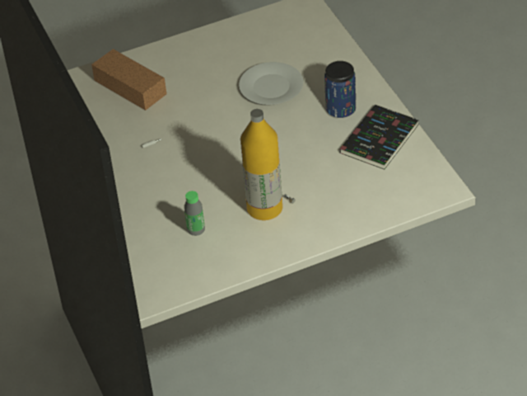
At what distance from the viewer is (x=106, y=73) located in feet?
13.646

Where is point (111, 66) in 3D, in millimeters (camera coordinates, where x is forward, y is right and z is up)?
(4176, -400, 346)

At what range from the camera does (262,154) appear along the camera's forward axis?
3675 mm

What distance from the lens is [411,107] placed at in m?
5.435

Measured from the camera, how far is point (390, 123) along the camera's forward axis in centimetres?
402.2

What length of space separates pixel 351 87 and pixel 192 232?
1.866 ft

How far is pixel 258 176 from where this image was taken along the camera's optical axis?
3726mm

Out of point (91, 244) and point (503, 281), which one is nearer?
point (91, 244)

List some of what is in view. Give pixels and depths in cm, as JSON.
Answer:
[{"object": "bottle", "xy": [193, 214], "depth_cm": 375.6}]

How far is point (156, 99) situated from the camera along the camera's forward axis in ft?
13.615

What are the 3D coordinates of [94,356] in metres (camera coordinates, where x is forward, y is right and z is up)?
(4.523, -0.483, -0.452)

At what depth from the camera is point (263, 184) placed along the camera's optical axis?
147.39 inches

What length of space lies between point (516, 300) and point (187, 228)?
4.571 ft

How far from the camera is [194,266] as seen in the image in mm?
3741

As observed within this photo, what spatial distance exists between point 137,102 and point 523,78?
1.846 meters

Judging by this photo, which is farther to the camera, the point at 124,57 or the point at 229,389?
the point at 229,389

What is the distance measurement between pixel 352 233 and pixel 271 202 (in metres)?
0.206
